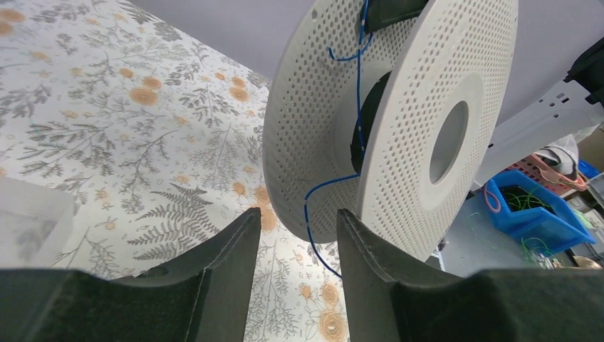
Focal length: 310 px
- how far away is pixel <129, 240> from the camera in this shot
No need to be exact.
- 333 millimetres.
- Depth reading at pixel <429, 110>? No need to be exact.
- 144 millimetres.
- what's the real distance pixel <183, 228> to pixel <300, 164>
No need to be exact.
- 243 millimetres.
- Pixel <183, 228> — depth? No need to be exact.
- 373 millimetres.
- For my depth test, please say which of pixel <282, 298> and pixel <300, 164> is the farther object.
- Pixel <282, 298>.
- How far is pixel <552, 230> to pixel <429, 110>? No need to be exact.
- 859 millimetres.
